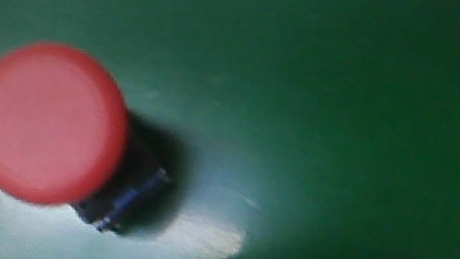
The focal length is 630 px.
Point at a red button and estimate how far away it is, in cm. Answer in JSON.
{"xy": [49, 116], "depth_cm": 14.7}
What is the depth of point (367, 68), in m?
0.221
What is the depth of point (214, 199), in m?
0.222
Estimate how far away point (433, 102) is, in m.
0.218
